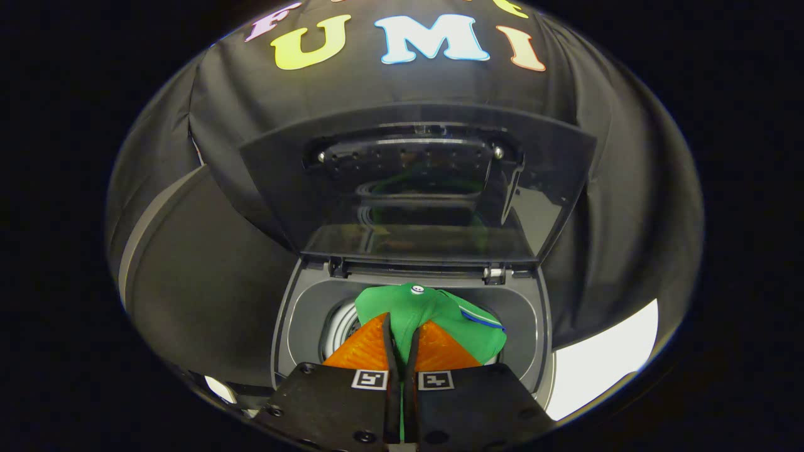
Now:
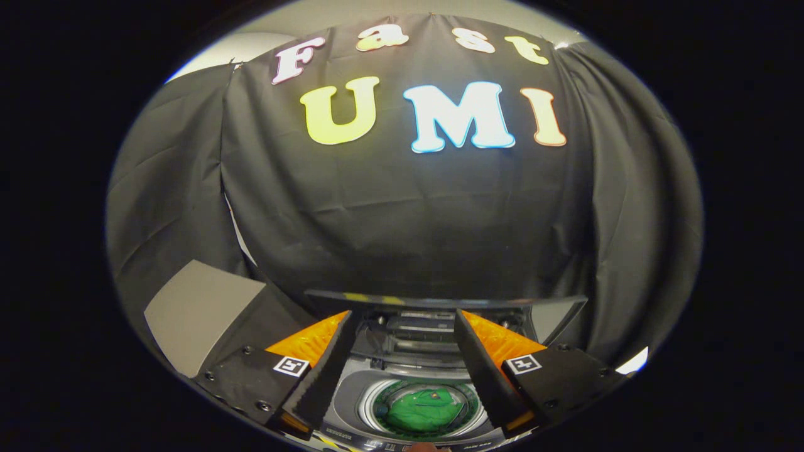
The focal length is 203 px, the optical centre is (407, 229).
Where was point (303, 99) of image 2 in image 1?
[273, 42]
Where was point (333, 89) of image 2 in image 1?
[304, 29]
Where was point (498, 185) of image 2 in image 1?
[474, 93]
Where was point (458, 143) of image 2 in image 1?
[430, 55]
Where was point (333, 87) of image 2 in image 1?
[304, 28]
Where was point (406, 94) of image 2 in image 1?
[377, 23]
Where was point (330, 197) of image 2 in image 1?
[297, 115]
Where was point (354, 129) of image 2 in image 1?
[323, 53]
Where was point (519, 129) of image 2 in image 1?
[494, 50]
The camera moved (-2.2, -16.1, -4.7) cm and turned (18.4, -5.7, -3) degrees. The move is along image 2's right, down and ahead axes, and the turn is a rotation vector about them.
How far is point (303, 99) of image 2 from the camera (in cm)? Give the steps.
Match in image 1: (273, 42)
Lens distortion: too large to triangulate
Depth ≈ 57.7 cm
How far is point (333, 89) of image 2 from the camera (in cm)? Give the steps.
Match in image 1: (304, 29)
Lens distortion: too large to triangulate
Depth ≈ 56.7 cm
